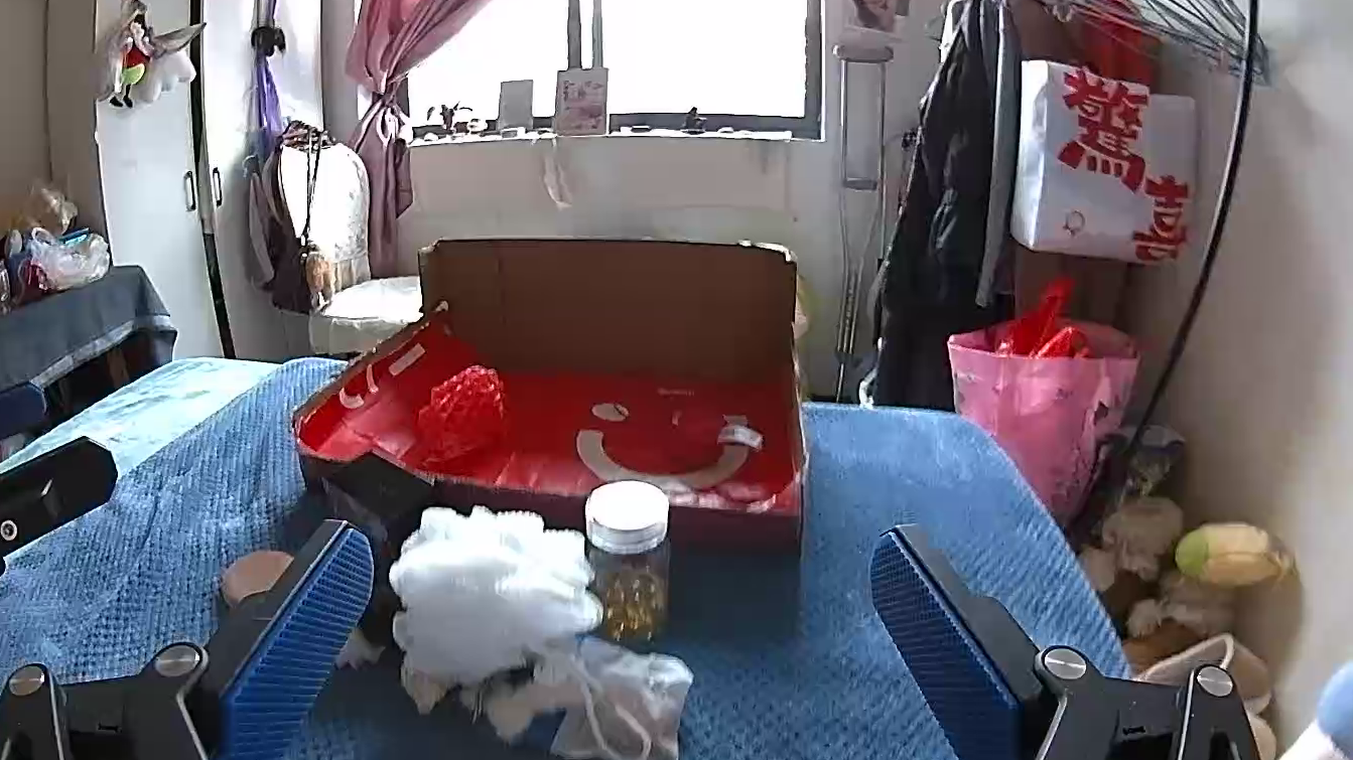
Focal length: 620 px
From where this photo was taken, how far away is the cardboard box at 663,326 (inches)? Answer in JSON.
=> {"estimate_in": 23.8}
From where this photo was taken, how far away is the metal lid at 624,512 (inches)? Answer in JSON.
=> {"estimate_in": 12.0}
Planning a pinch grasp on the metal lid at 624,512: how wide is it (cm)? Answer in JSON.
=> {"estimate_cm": 4.1}
